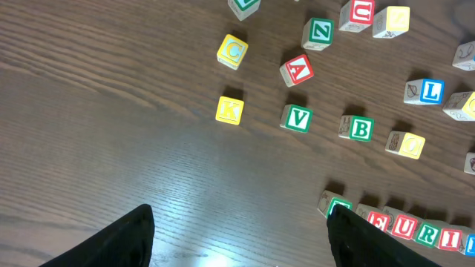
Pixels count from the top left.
Which of the red-lettered cube at (295, 70) and the small wooden cube at (391, 18) is the more distant one from the gripper's fingertips?
=> the small wooden cube
For the gripper to distance itself from the yellow block at (230, 104), does it need to move left or right?
=> right
Taking the small wooden cube at (391, 18) as the starting point, is the yellow block at (230, 104) up or down in the frame?
=> down
